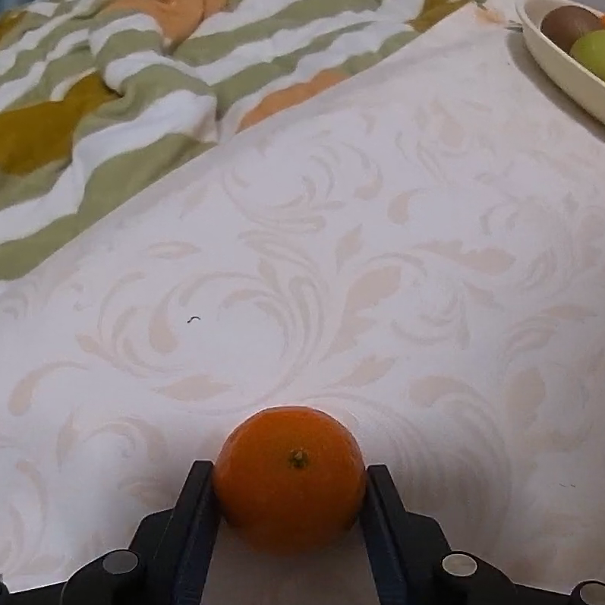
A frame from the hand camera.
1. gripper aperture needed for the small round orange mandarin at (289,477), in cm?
Looks like 3.5 cm.
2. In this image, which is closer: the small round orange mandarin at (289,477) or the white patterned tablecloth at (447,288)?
The small round orange mandarin is nearer the lens.
